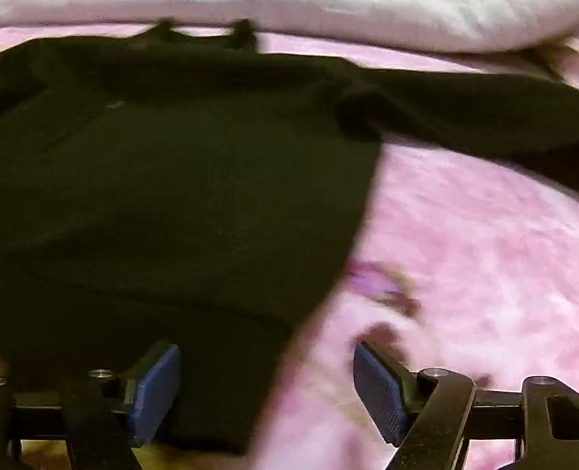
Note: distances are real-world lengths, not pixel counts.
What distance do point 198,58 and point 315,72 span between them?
123 mm

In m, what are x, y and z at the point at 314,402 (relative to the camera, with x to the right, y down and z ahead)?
(0.012, 0.075, 0.207)

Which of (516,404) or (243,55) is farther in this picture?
(243,55)

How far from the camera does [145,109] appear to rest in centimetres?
45.6

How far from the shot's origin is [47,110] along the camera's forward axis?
1.374 feet

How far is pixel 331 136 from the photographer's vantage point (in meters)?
0.427

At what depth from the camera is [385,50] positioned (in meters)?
0.761

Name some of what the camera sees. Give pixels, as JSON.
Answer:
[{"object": "jacket", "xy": [132, 173]}]

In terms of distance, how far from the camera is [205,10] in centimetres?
78.9

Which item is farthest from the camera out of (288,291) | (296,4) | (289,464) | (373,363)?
(296,4)

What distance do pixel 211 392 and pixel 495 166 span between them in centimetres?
35.7

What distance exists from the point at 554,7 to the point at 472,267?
65.9cm

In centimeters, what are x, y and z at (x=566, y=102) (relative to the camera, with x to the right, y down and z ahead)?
(26.6, -12.2, 39.2)

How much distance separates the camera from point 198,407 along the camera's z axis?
187 millimetres

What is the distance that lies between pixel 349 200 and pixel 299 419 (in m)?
0.180

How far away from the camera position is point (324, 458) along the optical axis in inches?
7.21

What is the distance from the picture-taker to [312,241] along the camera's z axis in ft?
0.959

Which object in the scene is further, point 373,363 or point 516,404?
point 373,363
